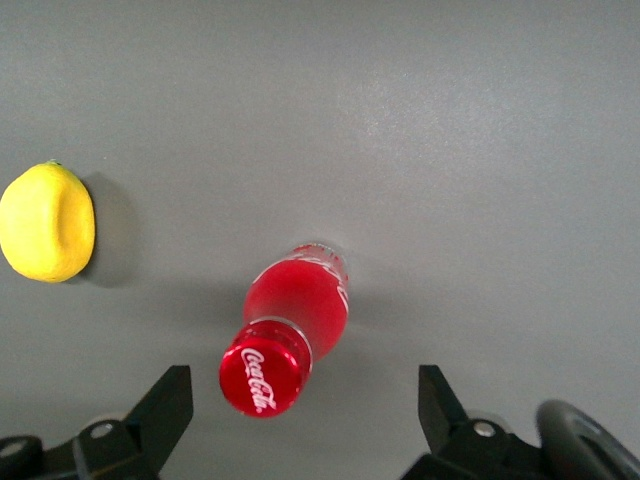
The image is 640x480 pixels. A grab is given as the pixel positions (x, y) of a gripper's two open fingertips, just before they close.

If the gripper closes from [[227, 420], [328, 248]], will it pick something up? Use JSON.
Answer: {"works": true}

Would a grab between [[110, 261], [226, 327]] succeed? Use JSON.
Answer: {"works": false, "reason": "finger_hits_object"}

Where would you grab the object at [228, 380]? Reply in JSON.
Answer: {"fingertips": [[218, 309], [340, 367]]}

